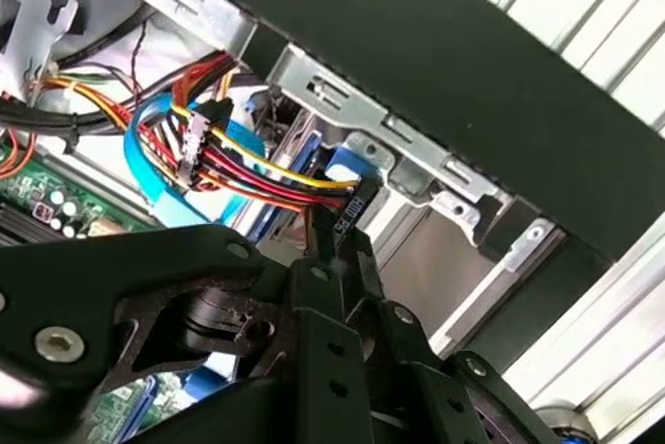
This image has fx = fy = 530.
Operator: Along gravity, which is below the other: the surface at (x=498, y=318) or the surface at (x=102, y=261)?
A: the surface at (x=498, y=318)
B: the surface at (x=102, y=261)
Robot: A
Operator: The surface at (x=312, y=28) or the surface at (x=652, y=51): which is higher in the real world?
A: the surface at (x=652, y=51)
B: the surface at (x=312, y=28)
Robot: B
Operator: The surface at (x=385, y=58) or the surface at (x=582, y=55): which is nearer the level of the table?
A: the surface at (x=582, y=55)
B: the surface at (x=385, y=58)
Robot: A
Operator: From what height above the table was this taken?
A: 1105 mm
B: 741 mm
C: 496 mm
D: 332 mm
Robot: D
